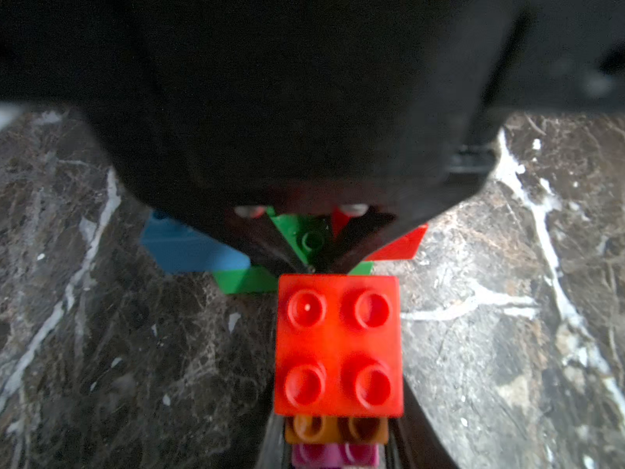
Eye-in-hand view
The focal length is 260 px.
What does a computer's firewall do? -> A firewall monitors network traffic and blocks connections that its rules don't allow.
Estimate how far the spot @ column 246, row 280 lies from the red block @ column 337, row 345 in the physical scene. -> 2.2 inches
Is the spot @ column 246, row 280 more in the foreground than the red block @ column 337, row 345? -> no
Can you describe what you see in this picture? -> A dark gripper is over a dark marbled surface with white veins, with colorful toy building bricks close to its fingers.
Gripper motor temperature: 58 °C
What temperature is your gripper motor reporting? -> My gripper motor is reporting 58 °C.
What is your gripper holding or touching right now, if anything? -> My gripper seems to be holding a stack of toy bricks with a red one on top.
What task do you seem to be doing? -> Picking up or stacking toy bricks.
